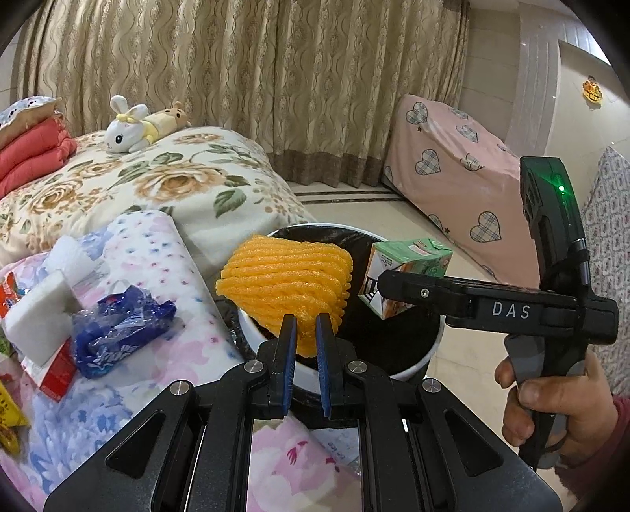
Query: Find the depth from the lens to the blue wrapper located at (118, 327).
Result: About 14 cm from the camera.
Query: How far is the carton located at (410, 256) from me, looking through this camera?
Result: Its depth is about 16 cm.
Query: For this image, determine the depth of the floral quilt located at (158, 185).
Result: Its depth is about 38 cm.
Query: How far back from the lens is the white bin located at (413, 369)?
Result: Around 15 cm.
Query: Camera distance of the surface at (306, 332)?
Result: It's roughly 12 cm from the lens.
